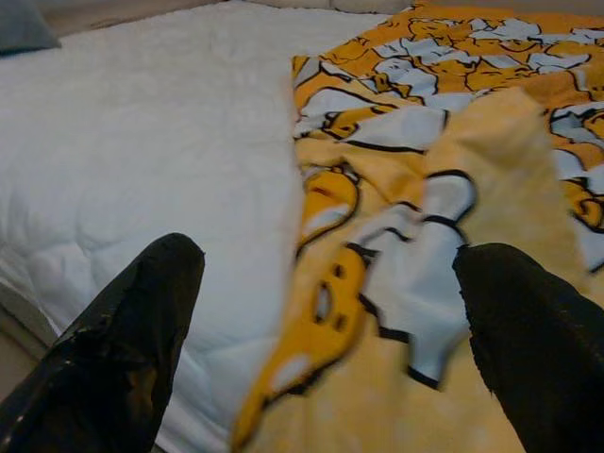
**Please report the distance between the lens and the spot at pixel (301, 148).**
about 419mm

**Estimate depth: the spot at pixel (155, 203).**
about 384mm

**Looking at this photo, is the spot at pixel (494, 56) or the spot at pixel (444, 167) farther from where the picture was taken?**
the spot at pixel (494, 56)

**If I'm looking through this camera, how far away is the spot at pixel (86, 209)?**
about 388mm

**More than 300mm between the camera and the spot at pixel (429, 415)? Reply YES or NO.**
NO

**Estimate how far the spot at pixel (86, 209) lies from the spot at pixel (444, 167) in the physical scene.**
about 339mm

